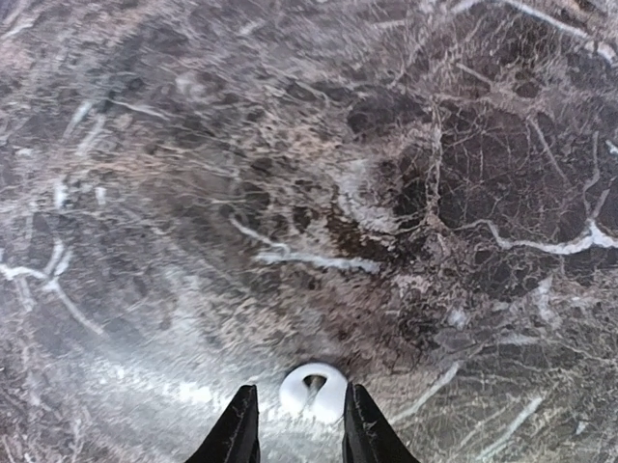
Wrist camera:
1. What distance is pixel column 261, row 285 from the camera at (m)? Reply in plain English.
It's 0.129 meters away.
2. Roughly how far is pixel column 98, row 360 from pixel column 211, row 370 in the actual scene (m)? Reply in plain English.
Roughly 0.066 meters.
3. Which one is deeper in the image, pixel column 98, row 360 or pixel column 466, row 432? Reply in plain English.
pixel column 98, row 360
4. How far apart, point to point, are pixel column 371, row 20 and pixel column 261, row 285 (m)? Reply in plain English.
Estimated: 0.122 meters.
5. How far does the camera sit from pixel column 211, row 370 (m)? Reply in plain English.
0.132 meters, roughly.
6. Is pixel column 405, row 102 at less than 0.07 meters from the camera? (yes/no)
no
